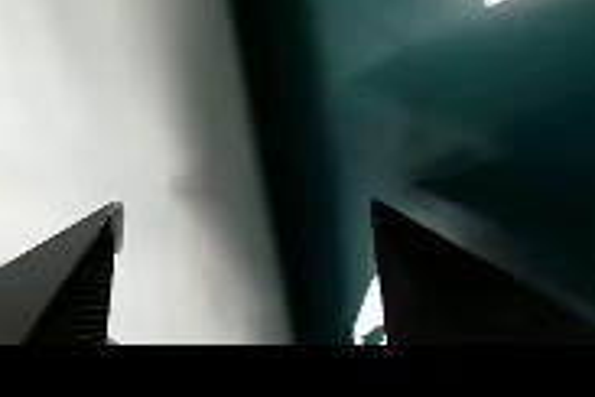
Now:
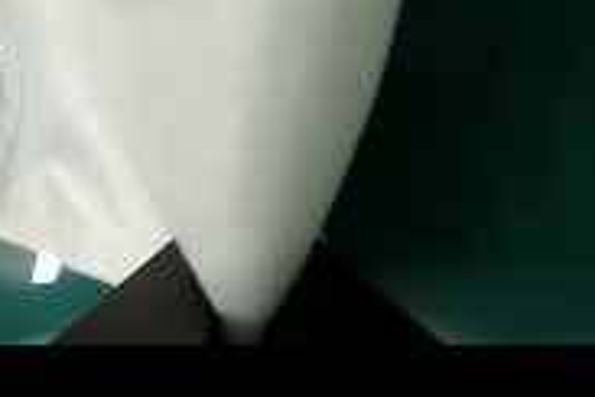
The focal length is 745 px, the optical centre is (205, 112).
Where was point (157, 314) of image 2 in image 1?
on the gripper
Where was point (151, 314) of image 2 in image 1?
on the gripper
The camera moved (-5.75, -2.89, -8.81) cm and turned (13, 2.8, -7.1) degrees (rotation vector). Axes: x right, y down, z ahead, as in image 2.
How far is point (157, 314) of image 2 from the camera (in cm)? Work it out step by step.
In image 1: it moves with the camera, so can't triangulate
Depth by eye: about 11.2 cm
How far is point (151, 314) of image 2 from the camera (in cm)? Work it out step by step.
In image 1: it moves with the camera, so can't triangulate
Depth by eye: about 11.2 cm
